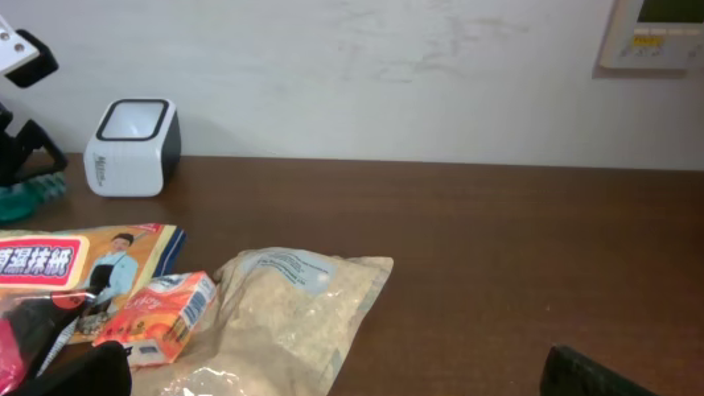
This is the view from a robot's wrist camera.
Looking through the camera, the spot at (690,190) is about 58.7 centimeters away.
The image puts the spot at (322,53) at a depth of 56.3 centimeters.
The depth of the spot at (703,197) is 57.2 centimeters.
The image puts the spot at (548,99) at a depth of 59.7 centimeters.
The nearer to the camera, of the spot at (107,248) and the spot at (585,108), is the spot at (107,248).
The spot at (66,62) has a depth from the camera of 56.3 centimeters.
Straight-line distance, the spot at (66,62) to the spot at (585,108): 71.0 centimeters.
